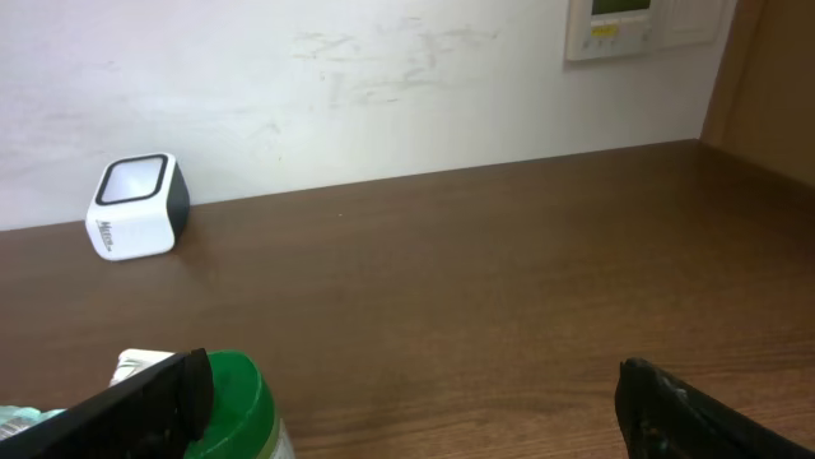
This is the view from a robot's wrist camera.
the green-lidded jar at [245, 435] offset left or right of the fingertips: 7.3 cm left
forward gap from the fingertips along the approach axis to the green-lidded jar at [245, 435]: 6.0 cm
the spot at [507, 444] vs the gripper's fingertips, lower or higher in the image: lower
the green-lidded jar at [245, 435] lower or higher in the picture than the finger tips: lower
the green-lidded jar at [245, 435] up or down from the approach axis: down
